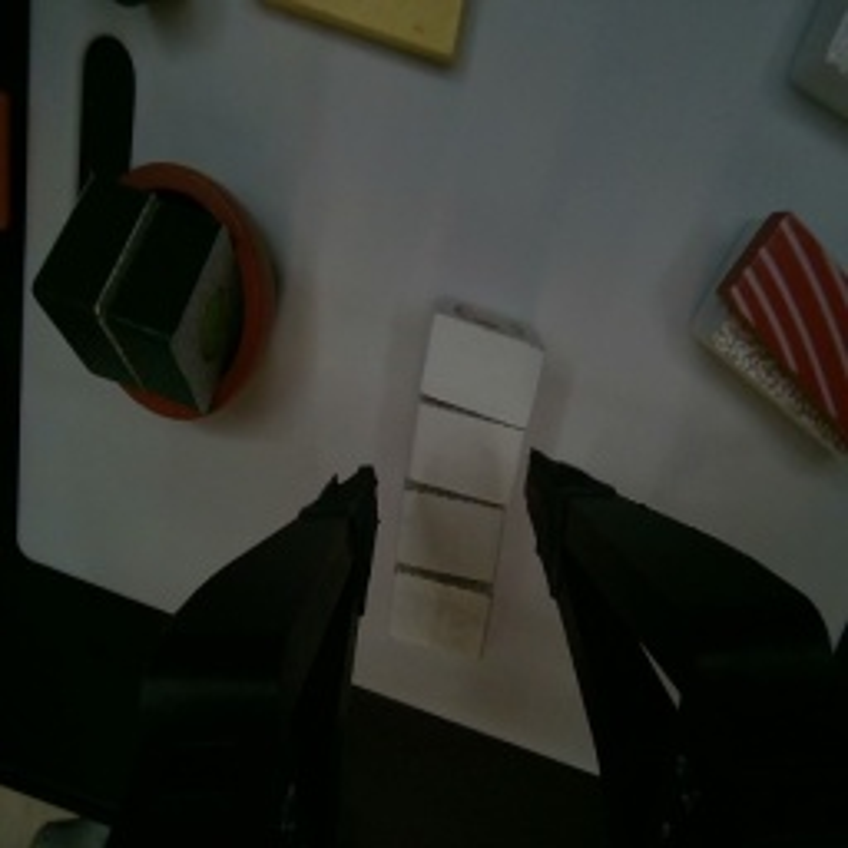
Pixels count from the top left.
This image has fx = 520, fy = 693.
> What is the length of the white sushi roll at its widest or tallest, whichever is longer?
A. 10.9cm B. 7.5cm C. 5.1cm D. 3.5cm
D
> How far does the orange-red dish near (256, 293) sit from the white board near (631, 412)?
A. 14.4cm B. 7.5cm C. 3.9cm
A
